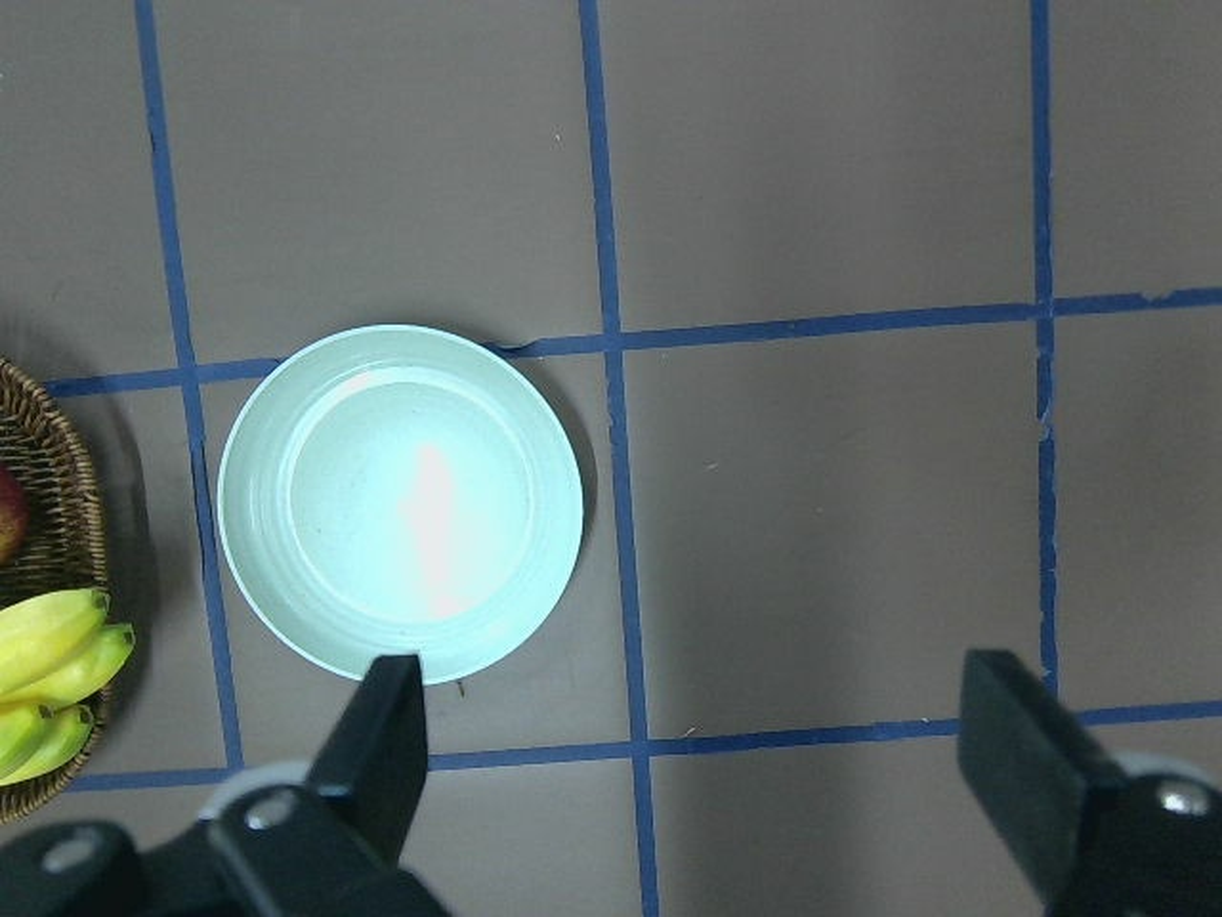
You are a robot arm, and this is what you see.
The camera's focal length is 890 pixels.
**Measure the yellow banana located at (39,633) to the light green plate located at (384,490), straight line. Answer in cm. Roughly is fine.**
approximately 17 cm

